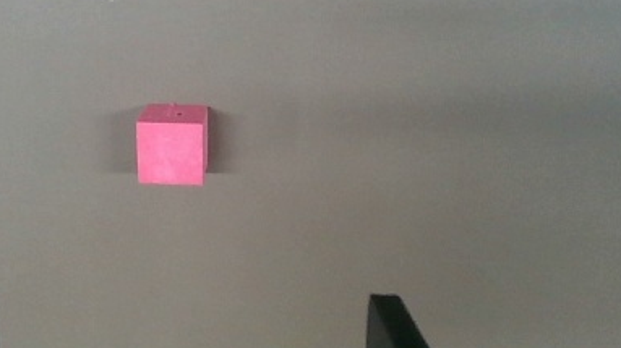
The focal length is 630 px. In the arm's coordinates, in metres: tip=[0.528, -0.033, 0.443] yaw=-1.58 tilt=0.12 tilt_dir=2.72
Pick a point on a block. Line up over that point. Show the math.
Block: at (172, 130)
Spot straight below the gripper: (235, 63)
Gap right in the picture ≈ -0.056 m
Gap up in the picture ≈ -0.052 m
Picture right, in the arm's axes = (cos(yaw), sin(yaw)) = (cos(-1.58), sin(-1.58)) = (-0.009, -1.000)
Picture up, in the arm's axes = (-sin(yaw), cos(yaw)) = (1.000, -0.009)
Move = gap right × picture right + gap up × picture up = -0.056 × (-0.009, -1.000) + (-0.052) × (1.000, -0.009) = (-0.051, 0.056) m
New position = tip + move = (0.528, -0.033) + (-0.051, 0.056) = (0.477, 0.023) m
Length of the move = √((-0.051)² + 0.056²) = 0.076 m
Lined up before moving (within 0.02 m)? 0.076 ≥ 0.02, so no
